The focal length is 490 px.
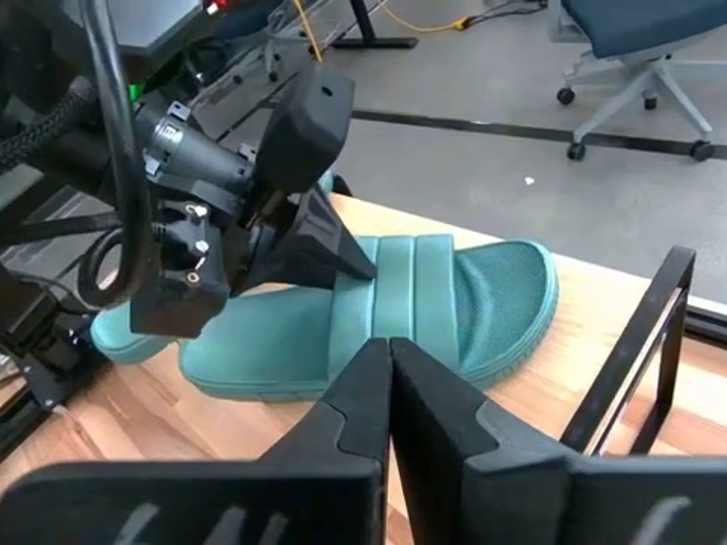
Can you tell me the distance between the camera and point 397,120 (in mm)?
2656

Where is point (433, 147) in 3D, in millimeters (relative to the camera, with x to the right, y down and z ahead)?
(330, -591, 2351)

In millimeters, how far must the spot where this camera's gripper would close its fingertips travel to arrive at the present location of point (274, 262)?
202

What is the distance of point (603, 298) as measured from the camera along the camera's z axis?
31.3cm

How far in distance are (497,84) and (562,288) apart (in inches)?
97.56

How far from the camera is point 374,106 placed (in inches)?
111.95

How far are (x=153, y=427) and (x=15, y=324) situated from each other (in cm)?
21.5

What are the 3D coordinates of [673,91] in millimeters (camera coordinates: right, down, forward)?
(1096, -642, 1782)

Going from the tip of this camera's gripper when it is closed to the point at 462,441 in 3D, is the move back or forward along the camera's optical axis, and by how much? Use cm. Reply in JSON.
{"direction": "back", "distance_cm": 4.6}

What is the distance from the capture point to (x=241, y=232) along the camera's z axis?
0.906 feet

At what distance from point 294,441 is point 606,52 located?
6.038ft

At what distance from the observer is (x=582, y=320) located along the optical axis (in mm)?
308

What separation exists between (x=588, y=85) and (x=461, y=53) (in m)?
0.93

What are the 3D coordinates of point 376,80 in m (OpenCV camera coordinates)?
(0.077, -1.192, 3.076)

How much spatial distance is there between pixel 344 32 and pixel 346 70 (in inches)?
27.32

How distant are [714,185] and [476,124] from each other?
3.354ft

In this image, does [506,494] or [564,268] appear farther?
[564,268]

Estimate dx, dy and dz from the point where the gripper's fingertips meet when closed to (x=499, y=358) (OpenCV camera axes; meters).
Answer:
(0.072, 0.031, 0.179)

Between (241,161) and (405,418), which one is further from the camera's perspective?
(241,161)

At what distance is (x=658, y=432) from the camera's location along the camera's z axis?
1.270ft

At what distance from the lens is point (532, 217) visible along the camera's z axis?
5.964ft

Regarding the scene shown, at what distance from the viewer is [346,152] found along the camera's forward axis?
2609mm

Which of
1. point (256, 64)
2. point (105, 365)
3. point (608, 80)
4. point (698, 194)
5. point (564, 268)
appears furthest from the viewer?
point (256, 64)

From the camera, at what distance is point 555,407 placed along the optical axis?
0.28m

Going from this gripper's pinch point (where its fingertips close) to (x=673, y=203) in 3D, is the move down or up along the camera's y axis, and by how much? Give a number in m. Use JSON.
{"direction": "up", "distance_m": 0.244}

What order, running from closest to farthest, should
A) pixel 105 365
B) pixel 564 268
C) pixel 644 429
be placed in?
1. pixel 564 268
2. pixel 644 429
3. pixel 105 365
